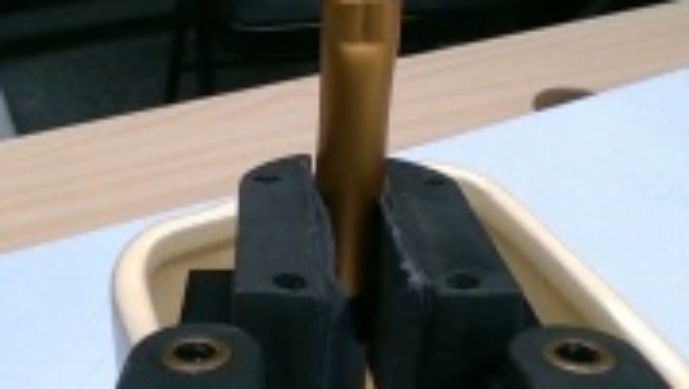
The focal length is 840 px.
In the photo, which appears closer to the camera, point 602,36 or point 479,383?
point 479,383

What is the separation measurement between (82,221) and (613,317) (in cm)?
25.4

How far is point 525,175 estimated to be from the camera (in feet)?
1.22

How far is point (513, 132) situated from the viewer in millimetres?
397

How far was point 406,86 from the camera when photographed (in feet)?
1.52

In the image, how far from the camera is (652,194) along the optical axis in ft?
1.21

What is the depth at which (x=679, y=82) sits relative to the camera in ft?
1.47

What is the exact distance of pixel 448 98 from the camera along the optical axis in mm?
454

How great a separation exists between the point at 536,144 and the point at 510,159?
0.02 metres

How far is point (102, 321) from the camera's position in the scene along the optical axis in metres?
0.28

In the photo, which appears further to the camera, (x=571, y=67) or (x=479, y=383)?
(x=571, y=67)

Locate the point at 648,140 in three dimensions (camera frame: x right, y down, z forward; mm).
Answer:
(142, -25, 403)

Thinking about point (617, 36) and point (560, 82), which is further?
point (617, 36)

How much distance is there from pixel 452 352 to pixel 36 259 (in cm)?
25.0

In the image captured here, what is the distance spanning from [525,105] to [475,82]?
0.03 metres

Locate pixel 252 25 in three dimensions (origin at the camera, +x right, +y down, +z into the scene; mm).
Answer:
(-111, -200, 994)

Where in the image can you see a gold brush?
(359, 55)

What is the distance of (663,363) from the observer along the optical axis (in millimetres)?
128
